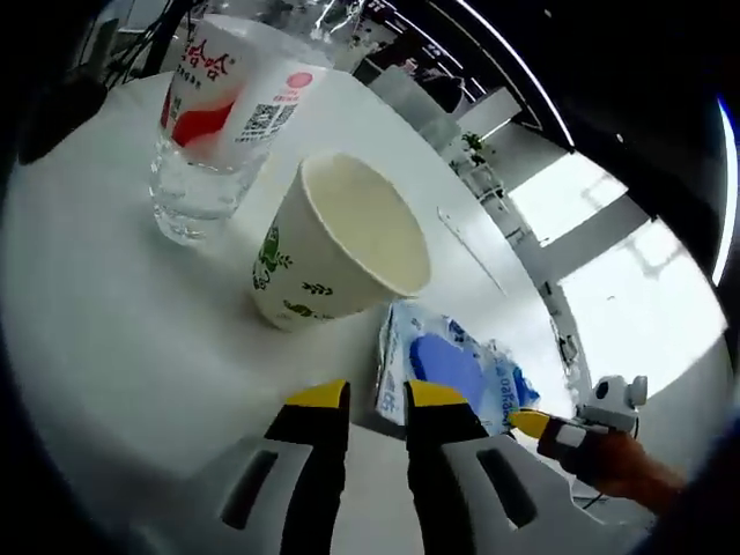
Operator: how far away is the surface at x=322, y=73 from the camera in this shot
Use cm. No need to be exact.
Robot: 7 centimeters
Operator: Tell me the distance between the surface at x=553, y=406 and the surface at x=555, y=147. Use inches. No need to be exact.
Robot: 203 inches
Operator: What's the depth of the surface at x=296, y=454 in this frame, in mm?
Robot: 56 millimeters
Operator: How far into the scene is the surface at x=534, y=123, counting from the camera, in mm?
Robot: 3898 millimeters
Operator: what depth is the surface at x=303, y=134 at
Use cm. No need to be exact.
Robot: 24 centimeters
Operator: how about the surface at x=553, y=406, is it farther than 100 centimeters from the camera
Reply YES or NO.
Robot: NO
